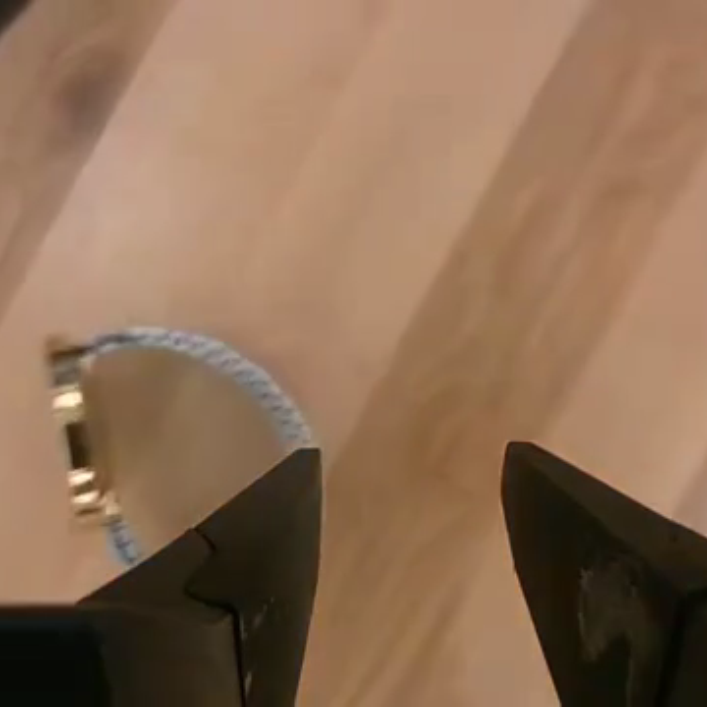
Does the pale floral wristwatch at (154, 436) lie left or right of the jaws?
Left
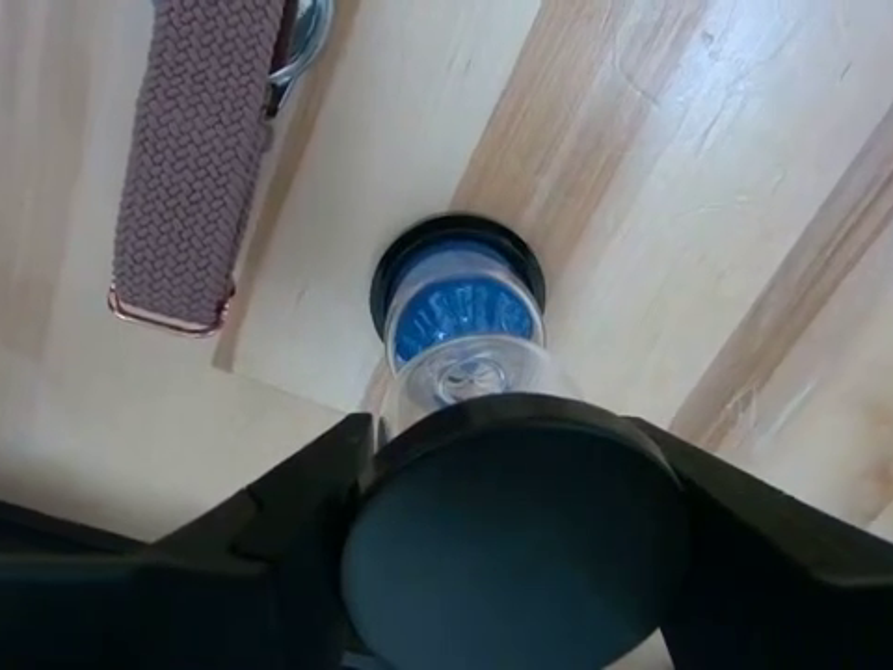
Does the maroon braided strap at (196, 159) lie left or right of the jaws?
Left
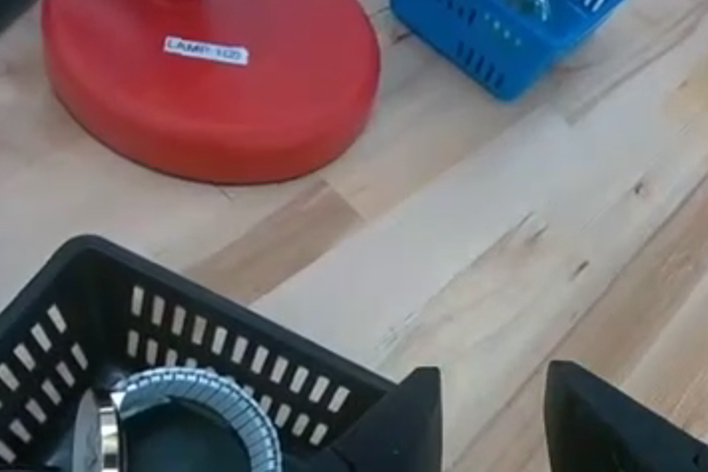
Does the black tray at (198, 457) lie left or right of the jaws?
Left
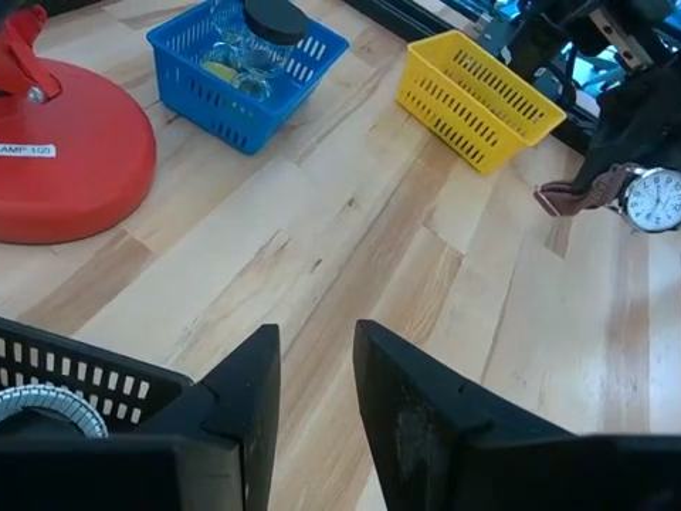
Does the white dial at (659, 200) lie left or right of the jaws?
Right
